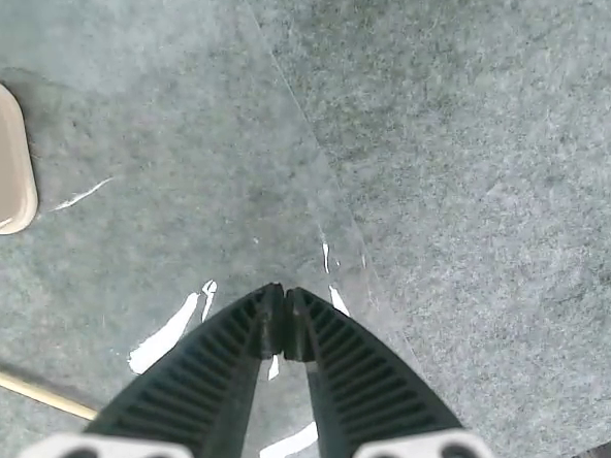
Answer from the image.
The photo places the basket at pixel 2,157 at a depth of 8.5 inches.
Looking through the camera, the spot at pixel 9,142 is about 8.5 inches away.
When the spot at pixel 147,431 and the spot at pixel 528,270 are compared by distance to the camera, the closer is the spot at pixel 147,431.
